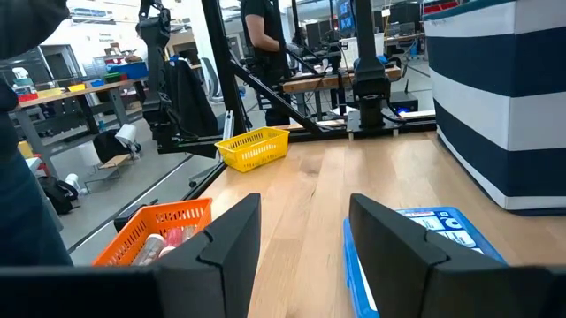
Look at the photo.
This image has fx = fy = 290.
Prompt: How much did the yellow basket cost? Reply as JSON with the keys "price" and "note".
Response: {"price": null, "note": "The photo doesn't show what the yellow basket cost, so I can't tell."}

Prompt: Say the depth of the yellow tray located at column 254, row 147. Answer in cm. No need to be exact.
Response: 64

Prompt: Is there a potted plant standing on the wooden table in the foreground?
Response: No, there is no potted plant on that table.

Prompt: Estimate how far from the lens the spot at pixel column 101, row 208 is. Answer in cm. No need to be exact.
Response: 272

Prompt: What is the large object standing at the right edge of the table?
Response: A striped fabric basket or bag

